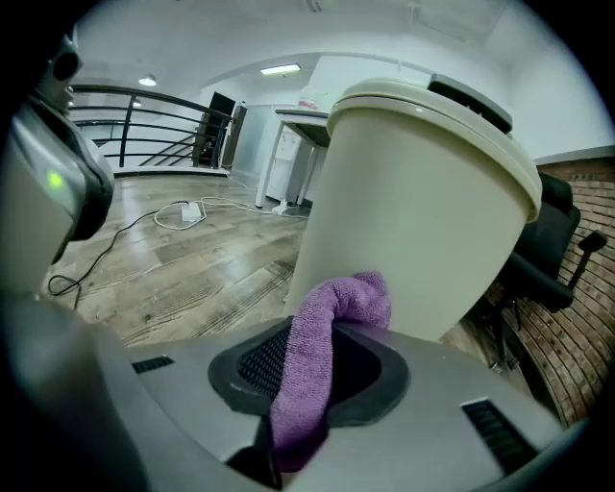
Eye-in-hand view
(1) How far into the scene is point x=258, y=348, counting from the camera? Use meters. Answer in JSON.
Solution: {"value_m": 0.062}
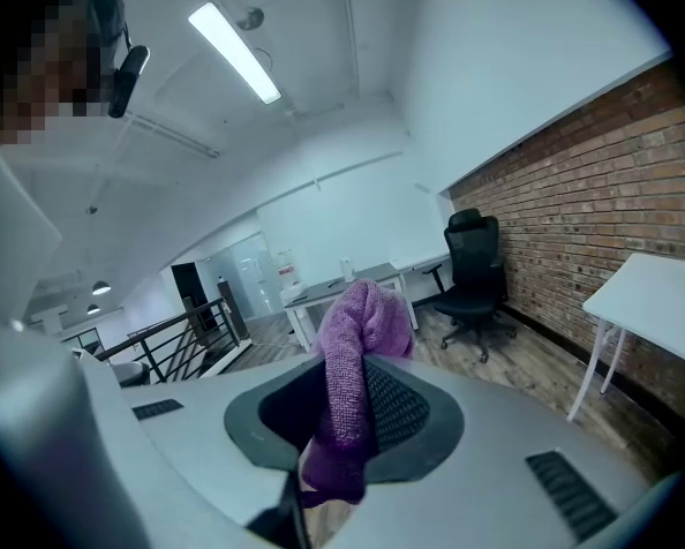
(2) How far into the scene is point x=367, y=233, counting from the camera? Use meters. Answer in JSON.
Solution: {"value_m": 2.218}
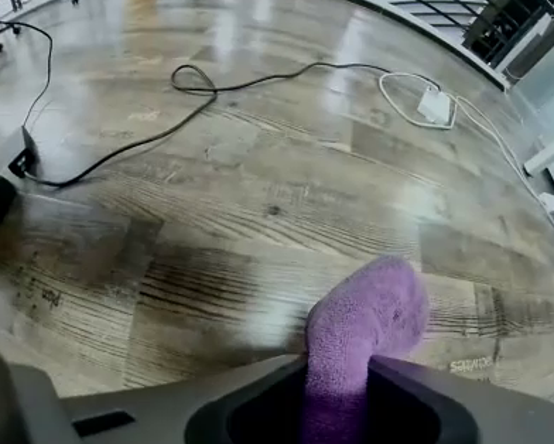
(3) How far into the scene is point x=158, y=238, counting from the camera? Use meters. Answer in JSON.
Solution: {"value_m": 0.256}
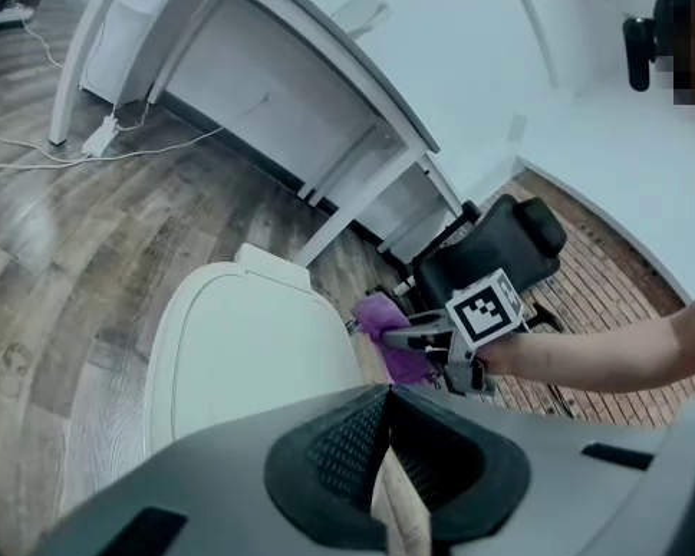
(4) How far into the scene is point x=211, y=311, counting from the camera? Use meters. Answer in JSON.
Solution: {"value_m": 0.181}
